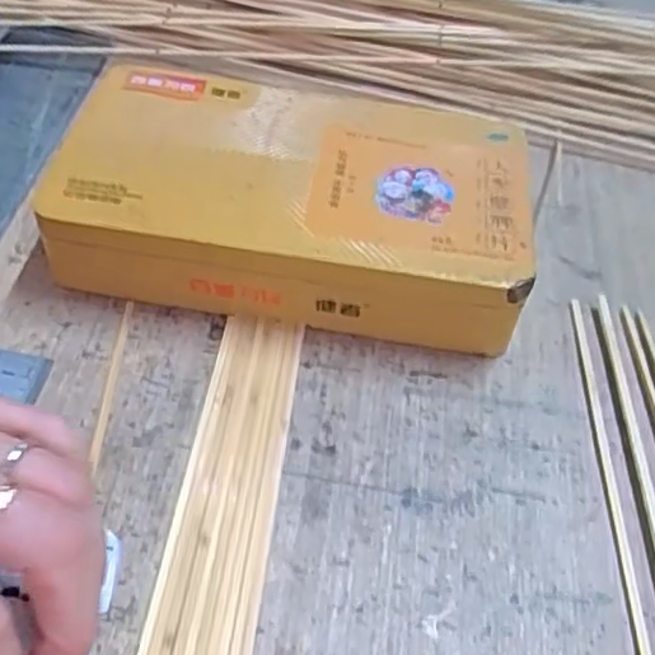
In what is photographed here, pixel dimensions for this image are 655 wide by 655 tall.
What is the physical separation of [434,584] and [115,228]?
16.5cm

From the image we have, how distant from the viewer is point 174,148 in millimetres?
313

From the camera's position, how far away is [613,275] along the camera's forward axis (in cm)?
33.5

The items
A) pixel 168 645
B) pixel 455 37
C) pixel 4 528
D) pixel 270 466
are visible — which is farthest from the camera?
pixel 455 37

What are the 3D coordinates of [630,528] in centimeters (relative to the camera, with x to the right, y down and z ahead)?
(10.1, 6.7, 25.4)

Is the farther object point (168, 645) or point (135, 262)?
point (135, 262)

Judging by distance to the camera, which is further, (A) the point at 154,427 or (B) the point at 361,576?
(A) the point at 154,427

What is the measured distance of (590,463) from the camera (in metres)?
0.268

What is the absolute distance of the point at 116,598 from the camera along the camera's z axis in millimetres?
226

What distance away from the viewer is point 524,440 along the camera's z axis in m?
0.274

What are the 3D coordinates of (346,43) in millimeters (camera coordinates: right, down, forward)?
(10, -149, 413)

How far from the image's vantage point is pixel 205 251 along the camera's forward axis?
0.277m

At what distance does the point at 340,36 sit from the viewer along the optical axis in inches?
16.30

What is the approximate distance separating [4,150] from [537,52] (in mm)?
271

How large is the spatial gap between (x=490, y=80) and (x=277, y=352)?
0.694ft

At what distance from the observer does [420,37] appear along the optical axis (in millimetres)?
414

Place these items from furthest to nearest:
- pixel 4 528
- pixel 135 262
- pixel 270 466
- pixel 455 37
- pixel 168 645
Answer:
pixel 455 37, pixel 135 262, pixel 270 466, pixel 168 645, pixel 4 528

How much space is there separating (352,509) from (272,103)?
17.7cm

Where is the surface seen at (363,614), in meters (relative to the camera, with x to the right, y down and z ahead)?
(0.011, 0.087, 0.228)

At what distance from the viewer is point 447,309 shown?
0.922ft

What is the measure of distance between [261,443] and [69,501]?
0.078 meters

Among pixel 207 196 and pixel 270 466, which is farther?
pixel 207 196

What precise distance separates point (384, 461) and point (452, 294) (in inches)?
2.52
